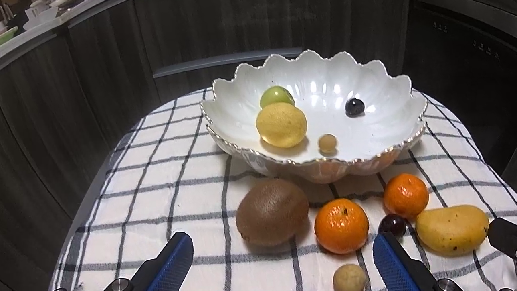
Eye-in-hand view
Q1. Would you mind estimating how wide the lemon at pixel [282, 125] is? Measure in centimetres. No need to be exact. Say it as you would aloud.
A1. Six centimetres.

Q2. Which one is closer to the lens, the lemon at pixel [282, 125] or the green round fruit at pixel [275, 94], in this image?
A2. The lemon.

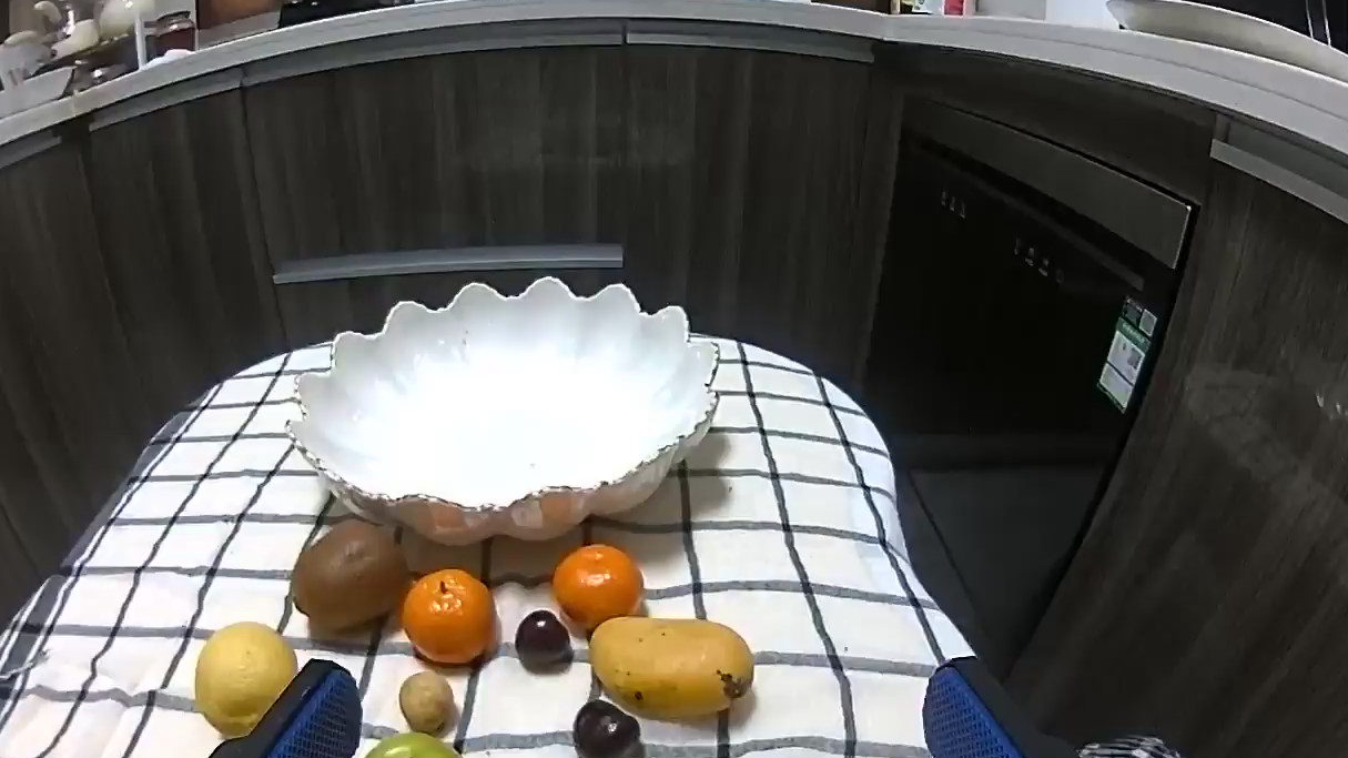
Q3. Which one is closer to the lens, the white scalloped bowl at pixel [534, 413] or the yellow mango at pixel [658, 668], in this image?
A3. The yellow mango.

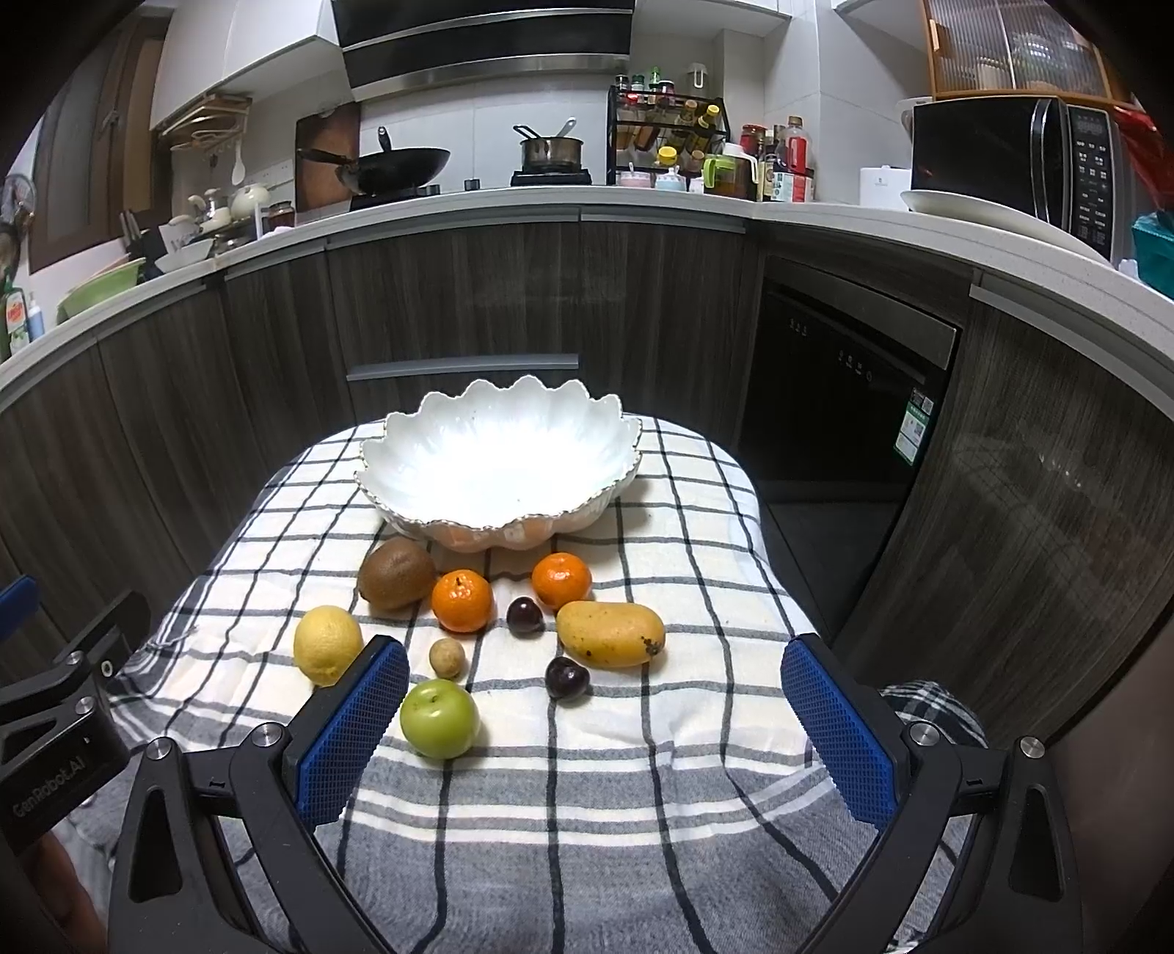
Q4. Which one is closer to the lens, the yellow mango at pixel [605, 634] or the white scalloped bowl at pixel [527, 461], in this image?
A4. The yellow mango.

